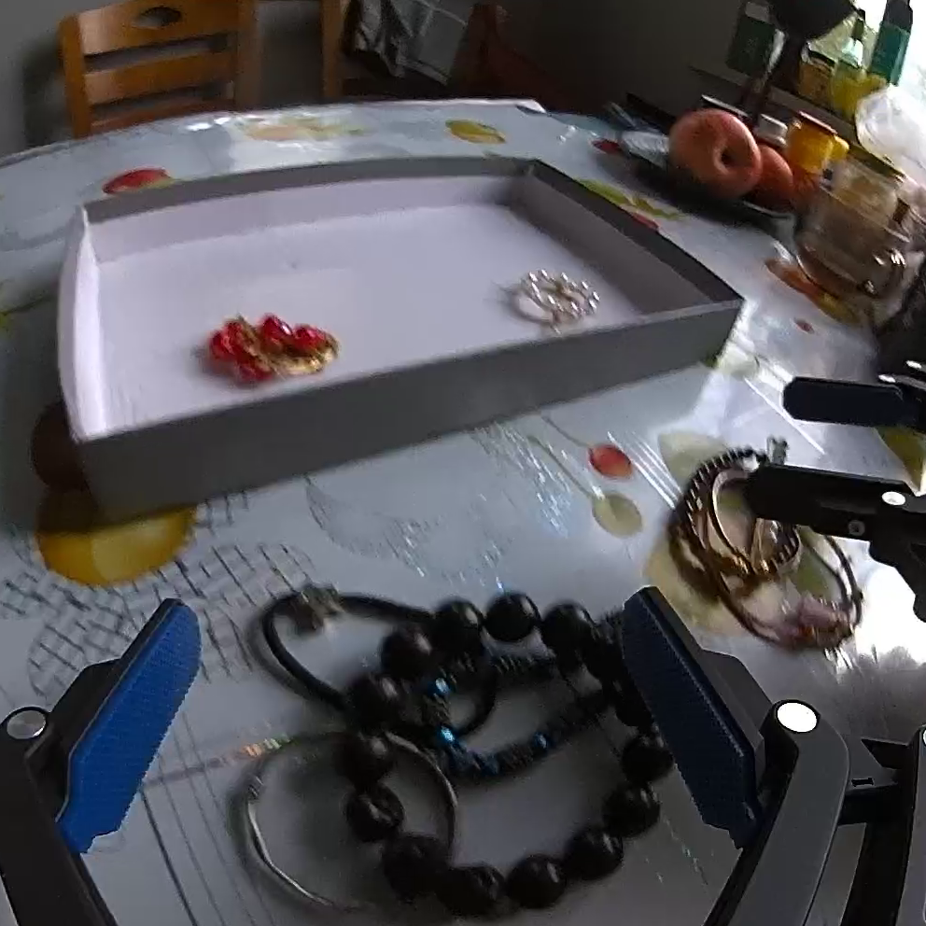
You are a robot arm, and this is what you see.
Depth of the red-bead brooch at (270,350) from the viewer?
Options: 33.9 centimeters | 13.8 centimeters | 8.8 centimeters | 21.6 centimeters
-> 21.6 centimeters
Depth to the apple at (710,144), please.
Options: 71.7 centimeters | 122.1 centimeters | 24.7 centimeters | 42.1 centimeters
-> 42.1 centimeters
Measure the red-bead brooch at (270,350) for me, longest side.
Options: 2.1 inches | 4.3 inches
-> 2.1 inches
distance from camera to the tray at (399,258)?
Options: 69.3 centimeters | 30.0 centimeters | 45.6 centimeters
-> 30.0 centimeters
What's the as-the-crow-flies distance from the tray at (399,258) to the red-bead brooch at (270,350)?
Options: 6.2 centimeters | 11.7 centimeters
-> 11.7 centimeters
